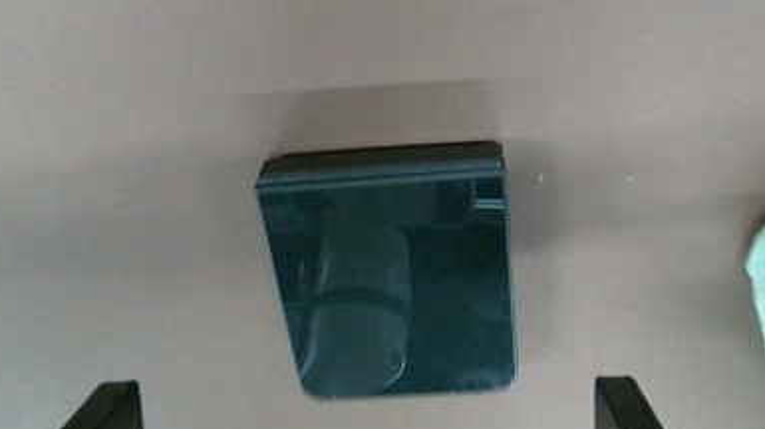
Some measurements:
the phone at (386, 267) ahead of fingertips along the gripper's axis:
2.7 inches
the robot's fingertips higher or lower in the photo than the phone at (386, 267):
lower
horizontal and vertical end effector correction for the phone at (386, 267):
right 0.1 inches, up 0.2 inches
